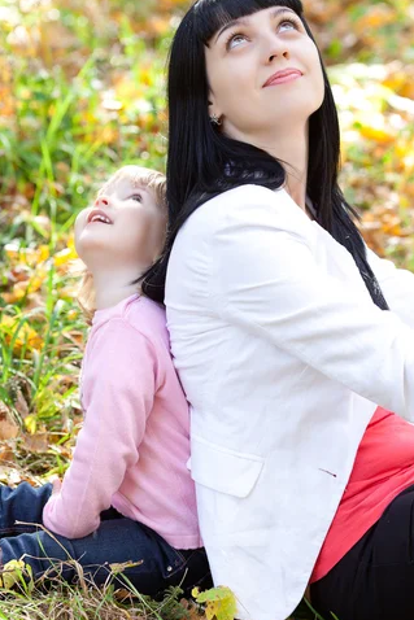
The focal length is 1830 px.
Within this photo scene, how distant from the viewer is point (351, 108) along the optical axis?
8.61 meters

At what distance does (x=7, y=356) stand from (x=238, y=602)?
1927 mm

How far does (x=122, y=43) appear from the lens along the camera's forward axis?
982cm

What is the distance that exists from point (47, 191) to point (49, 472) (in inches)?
101

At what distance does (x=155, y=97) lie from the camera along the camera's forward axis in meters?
7.76

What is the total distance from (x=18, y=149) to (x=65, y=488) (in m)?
3.71

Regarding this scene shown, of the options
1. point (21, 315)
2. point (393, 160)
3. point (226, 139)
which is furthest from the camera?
point (393, 160)

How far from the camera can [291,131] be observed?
13.6ft

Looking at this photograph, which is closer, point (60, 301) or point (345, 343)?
point (345, 343)

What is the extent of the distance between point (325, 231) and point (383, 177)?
13.1 ft

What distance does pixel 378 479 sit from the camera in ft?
13.1

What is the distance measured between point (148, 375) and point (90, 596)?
1.66ft

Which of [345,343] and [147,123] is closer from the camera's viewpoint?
[345,343]

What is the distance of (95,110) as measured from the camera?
8.00 m

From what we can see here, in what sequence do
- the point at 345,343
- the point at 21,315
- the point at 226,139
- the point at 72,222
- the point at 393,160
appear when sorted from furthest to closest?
the point at 393,160
the point at 72,222
the point at 21,315
the point at 226,139
the point at 345,343

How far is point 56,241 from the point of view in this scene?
6.86 metres

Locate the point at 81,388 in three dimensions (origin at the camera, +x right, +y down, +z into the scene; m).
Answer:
(-0.30, 0.19, 4.34)

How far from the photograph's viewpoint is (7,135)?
7.72 m

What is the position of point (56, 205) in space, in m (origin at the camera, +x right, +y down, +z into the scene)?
(-0.61, -0.43, 7.48)

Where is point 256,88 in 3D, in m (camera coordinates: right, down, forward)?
(0.11, -0.48, 4.01)

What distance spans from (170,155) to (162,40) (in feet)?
18.6

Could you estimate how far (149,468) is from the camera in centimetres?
424
